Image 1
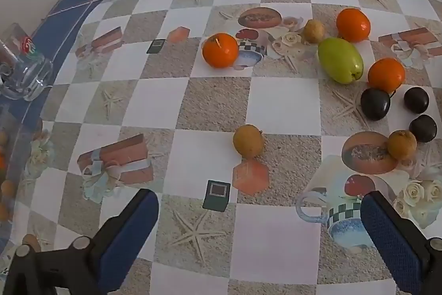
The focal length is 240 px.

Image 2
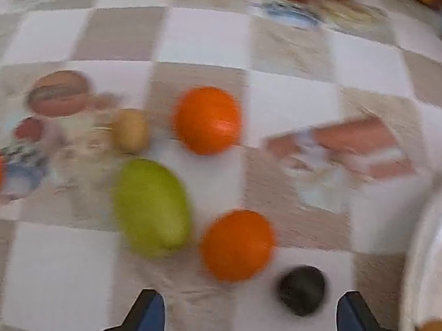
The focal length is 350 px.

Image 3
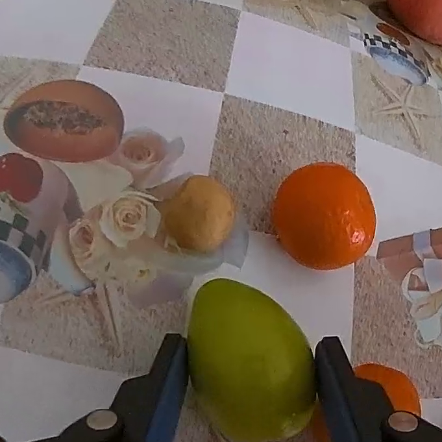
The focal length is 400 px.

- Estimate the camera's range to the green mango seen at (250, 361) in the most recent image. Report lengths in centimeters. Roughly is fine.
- Around 10 centimeters.
